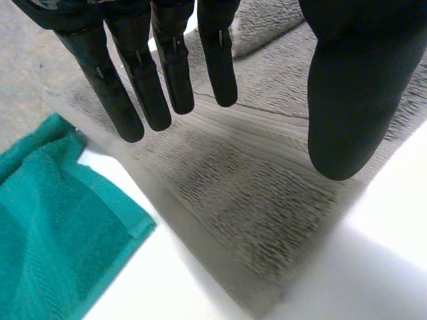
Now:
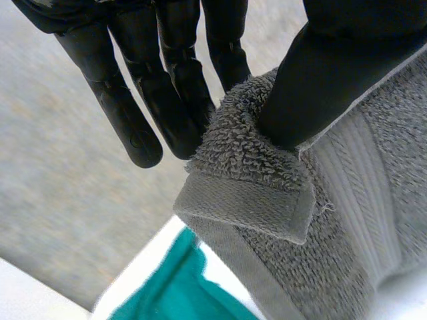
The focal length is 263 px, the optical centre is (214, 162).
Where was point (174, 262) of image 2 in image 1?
[31, 143]
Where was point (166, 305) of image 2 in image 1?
[6, 191]
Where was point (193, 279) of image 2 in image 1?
[53, 159]
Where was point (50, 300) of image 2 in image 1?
out of view
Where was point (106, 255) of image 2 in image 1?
out of view
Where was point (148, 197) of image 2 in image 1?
[27, 87]
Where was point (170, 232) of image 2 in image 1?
hidden
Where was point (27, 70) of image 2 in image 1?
out of view
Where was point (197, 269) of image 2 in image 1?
[67, 154]
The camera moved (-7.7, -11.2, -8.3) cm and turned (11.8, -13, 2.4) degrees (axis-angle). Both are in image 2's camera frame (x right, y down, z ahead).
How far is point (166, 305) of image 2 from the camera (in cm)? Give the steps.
In image 1: (6, 191)
Lens distortion: small
Corrected for the turn = (6, 191) rotated by (-11.8, 13, -2.4) degrees = (85, 247)
Disparity in x = 85 - 166 = -81 px
Pixels from centre = 85 - 214 = -129 px
Depth = (focal length * move right - pixels from centre * move ahead) / disparity = (263 * (-7.7) - (-129) * (-8.3)) / (-81) = (-2025.1 - 1070.7) / (-81) = -3095.8 / (-81) = 38.2 cm
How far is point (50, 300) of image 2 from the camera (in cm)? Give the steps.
In image 1: out of view, so can't triangulate
Depth by eye ≈ 57.8 cm
